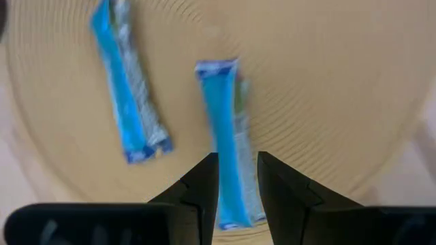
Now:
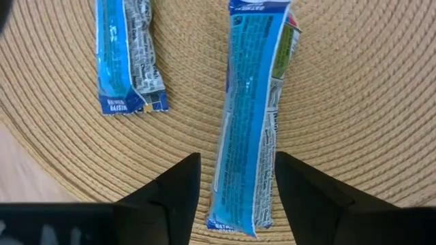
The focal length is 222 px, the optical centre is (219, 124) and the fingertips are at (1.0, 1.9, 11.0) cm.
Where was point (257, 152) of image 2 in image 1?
[238, 166]
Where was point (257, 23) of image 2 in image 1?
[216, 83]
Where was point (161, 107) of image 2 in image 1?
[168, 149]
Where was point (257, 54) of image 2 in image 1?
[221, 102]
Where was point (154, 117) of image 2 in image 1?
[164, 158]
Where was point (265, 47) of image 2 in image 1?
[226, 98]
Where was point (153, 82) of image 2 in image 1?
[159, 134]
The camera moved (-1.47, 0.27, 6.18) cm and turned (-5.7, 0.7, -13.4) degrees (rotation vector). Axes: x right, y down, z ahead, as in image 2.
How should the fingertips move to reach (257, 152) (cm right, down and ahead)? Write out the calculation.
Match in image 1: (238, 166)
Lens distortion: small
With the camera's turn undone = (238, 166) rotated by (5.7, -0.7, 13.4) degrees = (227, 147)
Shift in x = 227 - 257 = -30 px
Pixels from centre = 227 - 219 = 8 px
Depth = (focal length × move right - pixels from centre × move ahead) / shift = (222 × (-1.47) - 8 × 6.18) / (-30) = (-326.34 - 49.44) / (-30) = -375.78 / (-30) = 12.5 cm
Right of the camera = (x - centre x) × depth / focal length = (257 - 219) × 12.5 / 222 = 2.1 cm
Down from the camera = (y - centre y) × depth / focal length = (152 - 124) × 12.5 / 222 = 1.6 cm
Offset = (right, down, depth) - fingertips = (2.1, 1.6, 12.5) - (1.0, 1.9, 11.0) = (1.1, -0.3, 1.5) cm
Would the fingertips close on that exact spot? no
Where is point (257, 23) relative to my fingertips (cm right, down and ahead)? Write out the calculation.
Match in image 1: (216, 83)
Lens distortion: small
With the camera's turn undone = (216, 83) rotated by (5.7, -0.7, 13.4) degrees = (226, 60)
Shift in y = 60 - 23 = 37 px
Pixels from centre = 60 - 124 = -64 px
Depth = (focal length × move down - pixels from centre × move ahead) / shift = (222 × 0.27 - (-64) × 6.18) / 37 = (59.94 - (-395.52)) / 37 = 455.46 / 37 = 12.3 cm
Right of the camera = (x - centre x) × depth / focal length = (257 - 219) × 12.3 / 222 = 2.1 cm
Down from the camera = (y - centre y) × depth / focal length = (23 - 124) × 12.3 / 222 = -5.6 cm
Offset = (right, down, depth) - fingertips = (2.1, -5.6, 12.3) - (1.0, 1.9, 11.0) = (1.1, -7.5, 1.3) cm
Would the fingertips close on that exact spot? no
